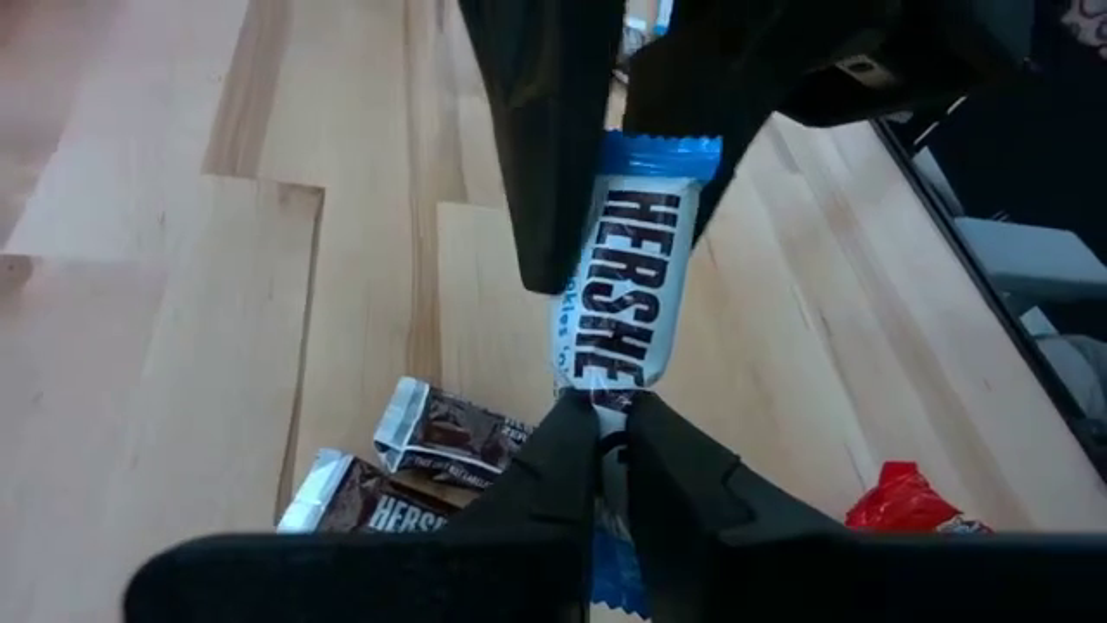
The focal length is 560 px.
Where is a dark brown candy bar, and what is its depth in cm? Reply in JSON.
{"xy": [443, 438], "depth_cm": 16.9}
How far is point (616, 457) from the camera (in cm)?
9.3
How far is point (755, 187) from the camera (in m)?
0.32
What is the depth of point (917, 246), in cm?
33.6
